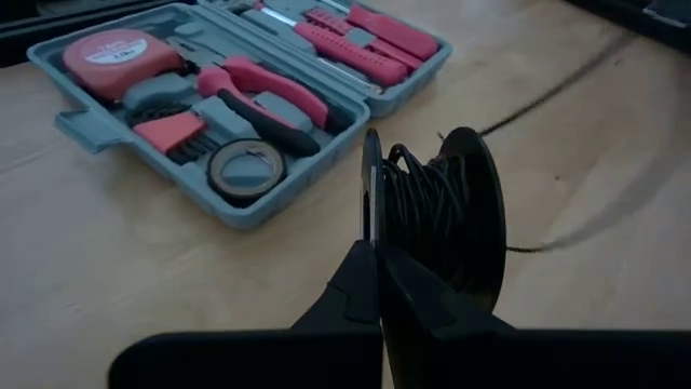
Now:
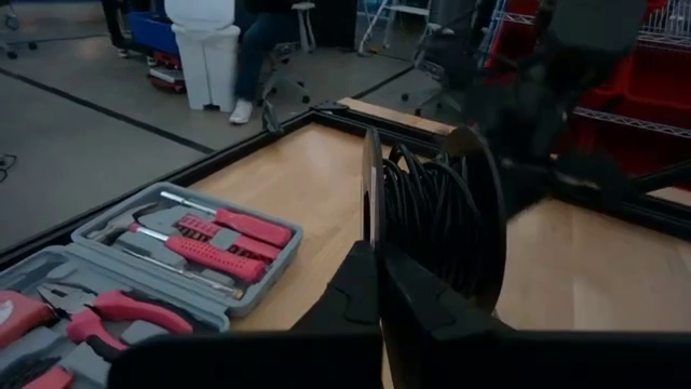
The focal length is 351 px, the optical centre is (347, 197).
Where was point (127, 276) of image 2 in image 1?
[258, 46]
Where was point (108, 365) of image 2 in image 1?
[242, 121]
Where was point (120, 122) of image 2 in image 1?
out of view
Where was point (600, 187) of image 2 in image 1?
moved
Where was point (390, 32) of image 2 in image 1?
out of view
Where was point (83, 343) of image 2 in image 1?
[214, 96]
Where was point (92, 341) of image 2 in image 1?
[223, 96]
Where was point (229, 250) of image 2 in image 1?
[365, 48]
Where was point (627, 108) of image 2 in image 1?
out of view
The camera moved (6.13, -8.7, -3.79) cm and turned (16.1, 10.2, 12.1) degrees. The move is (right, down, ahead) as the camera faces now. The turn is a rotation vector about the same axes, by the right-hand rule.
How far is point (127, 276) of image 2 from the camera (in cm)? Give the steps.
Match in image 1: (258, 46)
Lens distortion: small
Corrected for the turn = (258, 46) rotated by (-16.1, -10.2, -12.1) degrees = (177, 174)
Disparity in y = 174 - 276 = -102 px
Pixels from centre = 174 - 197 = -23 px
Depth = (focal length * move down - pixels from centre * move ahead) / disparity = (351 * (-8.7) - (-23) * (-3.79)) / (-102) = (-3053.7 - 87.17) / (-102) = -3140.87 / (-102) = 30.8 cm
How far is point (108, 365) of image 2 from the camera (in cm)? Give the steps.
Match in image 1: (242, 121)
Lens distortion: small
Corrected for the turn = (242, 121) rotated by (-16.1, -10.2, -12.1) degrees = (167, 250)
Disparity in y = 250 - 365 = -115 px
Pixels from centre = 250 - 197 = 53 px
Depth = (focal length * move down - pixels from centre * move ahead) / disparity = (351 * (-8.7) - 53 * (-3.79)) / (-115) = (-3053.7 - (-200.87)) / (-115) = -2852.83 / (-115) = 24.8 cm
